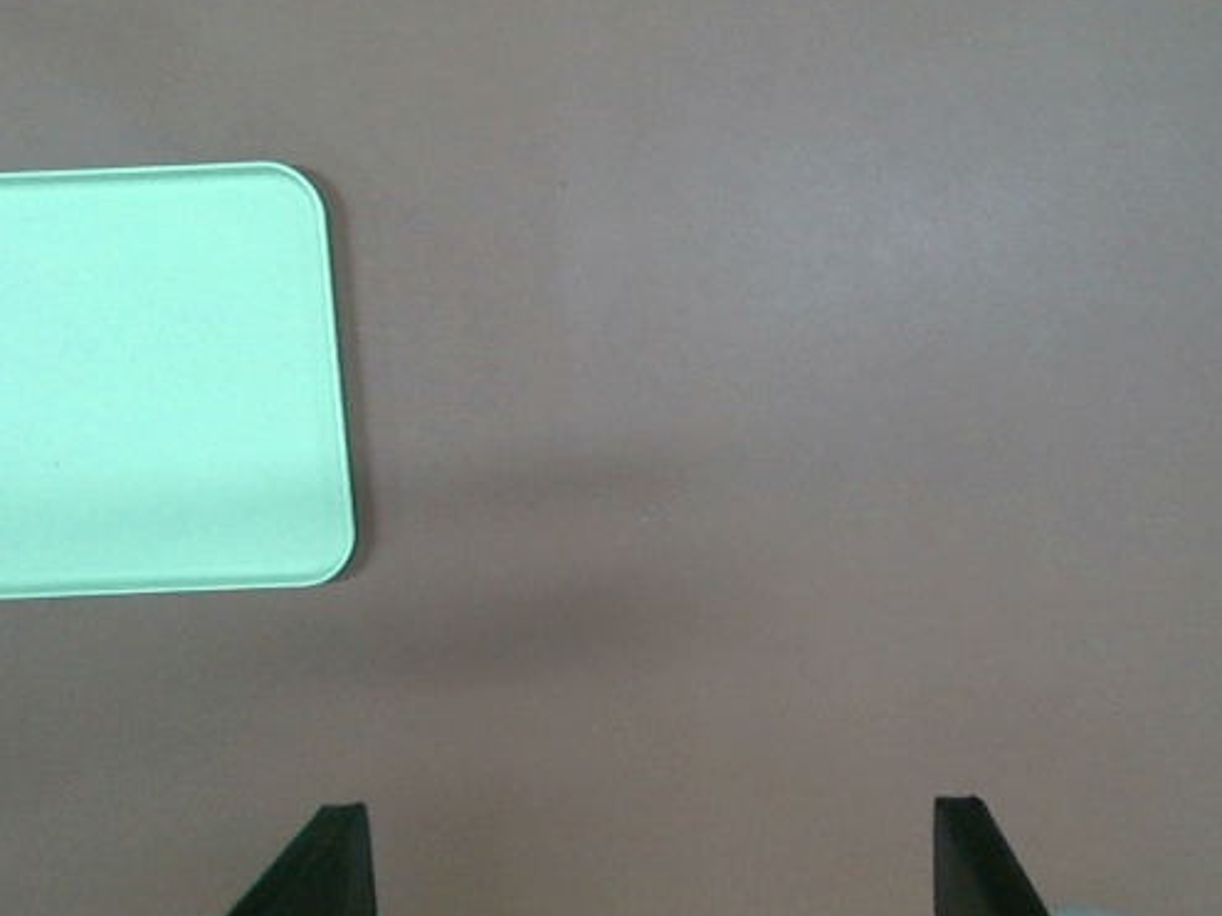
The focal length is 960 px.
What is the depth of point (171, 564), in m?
0.62
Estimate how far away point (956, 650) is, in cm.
62.8
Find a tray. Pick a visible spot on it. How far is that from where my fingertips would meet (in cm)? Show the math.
Where the fingertips would meet: at (654, 813), depth ≈ 16.4 cm
Tray: at (132, 393), depth ≈ 60.1 cm
Forward = object depth − fingertip depth = 60.1 − 16.4 = 43.7 cm
Right of the fingertips ≈ -36.0 cm
Down from the fingertips ≈ -10.5 cm
Straight-line distance = √(forward² + right² + down²) = √(43.7² + (-36.0)² + (-10.5)²) = 57.6 cm
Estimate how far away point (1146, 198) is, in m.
0.59
